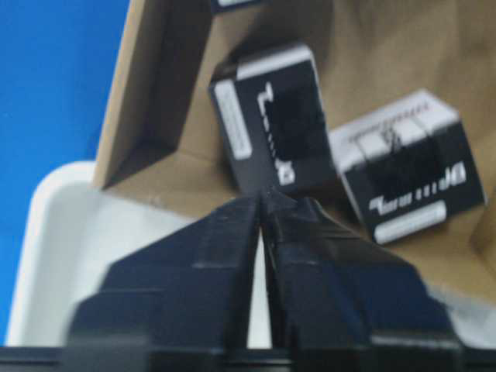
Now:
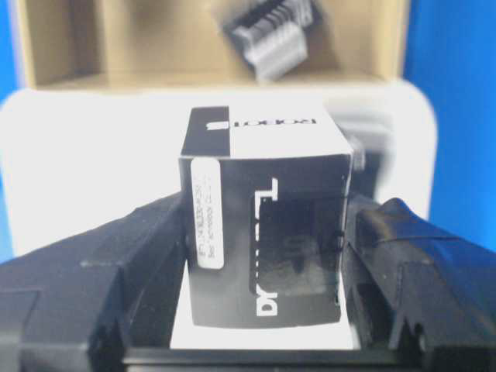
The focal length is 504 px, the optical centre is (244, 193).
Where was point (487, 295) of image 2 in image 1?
on the gripper
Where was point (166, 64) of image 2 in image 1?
hidden
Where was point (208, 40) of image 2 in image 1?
hidden
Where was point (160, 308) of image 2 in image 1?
on the gripper
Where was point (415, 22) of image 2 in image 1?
out of view
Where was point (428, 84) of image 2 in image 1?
out of view
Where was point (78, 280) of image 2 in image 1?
on the gripper
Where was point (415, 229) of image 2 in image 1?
on the gripper
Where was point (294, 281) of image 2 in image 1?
out of view
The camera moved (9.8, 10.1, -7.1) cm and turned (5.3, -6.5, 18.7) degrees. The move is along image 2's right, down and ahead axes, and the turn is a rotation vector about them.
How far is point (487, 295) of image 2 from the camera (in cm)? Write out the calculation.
Match in image 1: it moves with the camera, so can't triangulate
Estimated depth ≈ 7.9 cm
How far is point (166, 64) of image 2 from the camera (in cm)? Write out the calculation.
Match in image 1: hidden, so can't triangulate
Estimated depth ≈ 35.5 cm
